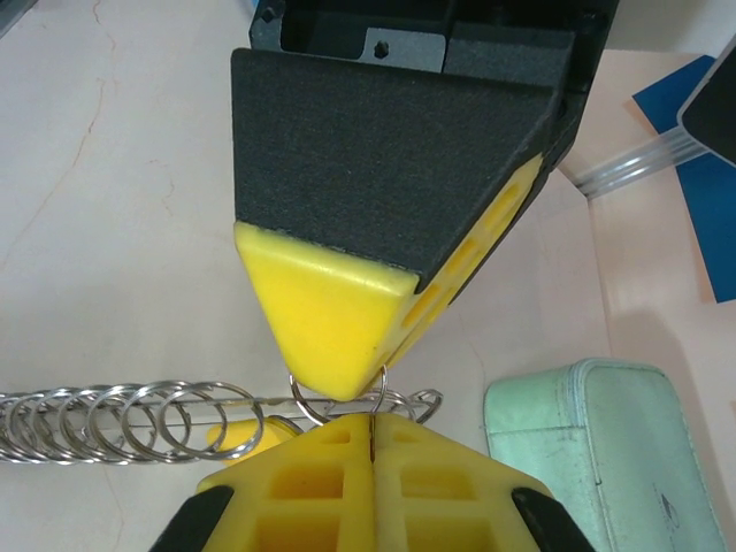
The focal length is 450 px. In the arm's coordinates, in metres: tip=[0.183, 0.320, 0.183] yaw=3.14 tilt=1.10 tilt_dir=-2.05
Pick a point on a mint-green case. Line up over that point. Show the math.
Mint-green case: pixel (596, 426)
Going straight down, the gripper lands at: (129, 463)
Gap right in the image ≈ 0.296 m
Gap up in the image ≈ 0.034 m
Image right, in the arm's axes = (cos(yaw), sin(yaw)) = (cos(3.14), sin(3.14)) = (-1.000, 0.002)
Image up, in the arm's axes = (-sin(yaw), cos(yaw)) = (-0.002, -1.000)
Move = gap right * image right + gap up * image up = 0.296 * (-1.000, 0.002) + 0.034 * (-0.002, -1.000) = (-0.296, -0.033) m
New position = tip + move = (0.183, 0.320) + (-0.296, -0.033) = (-0.113, 0.287) m
Length of the move = sqrt((-0.296)^2 + (-0.033)^2) = 0.298 m
Lined up already (within 0.02 m)? 0.298 >= 0.02, so no
